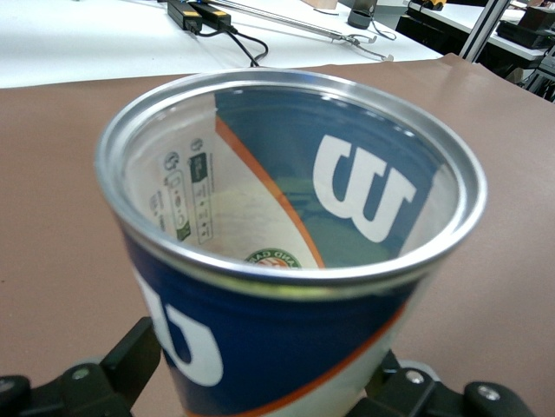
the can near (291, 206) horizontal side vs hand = right
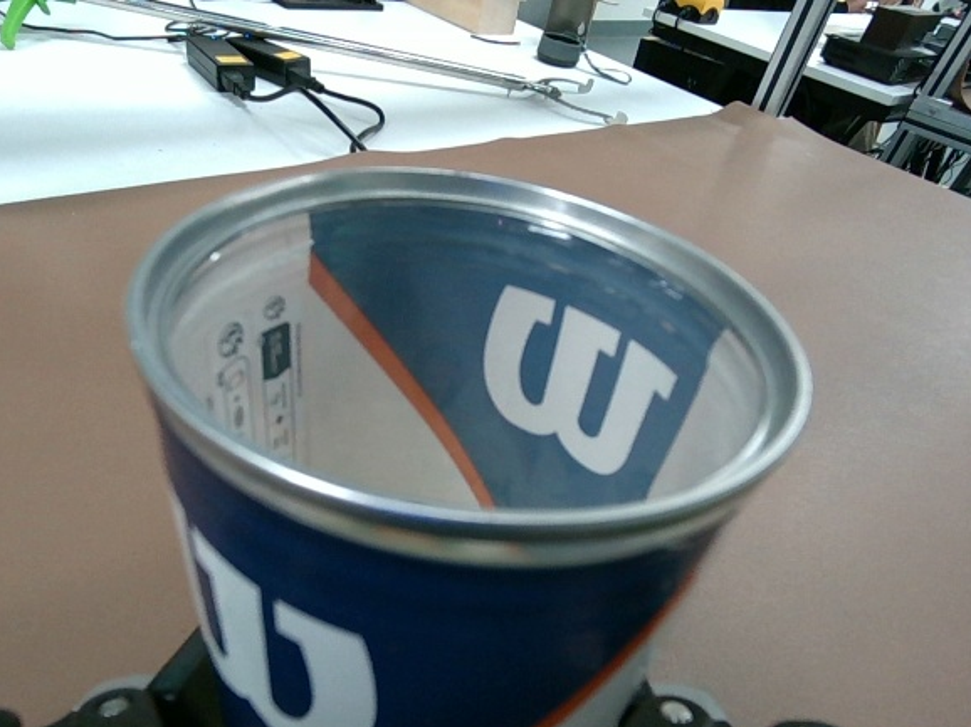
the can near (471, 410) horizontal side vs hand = right
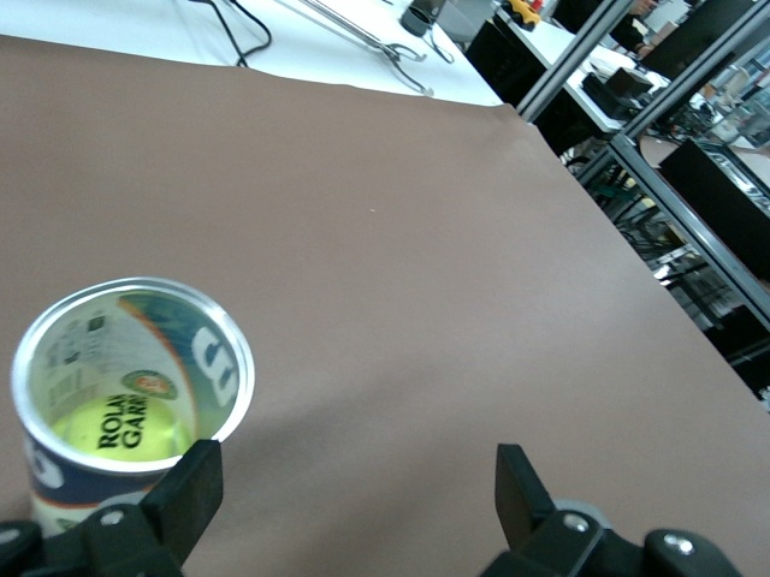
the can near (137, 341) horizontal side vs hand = left
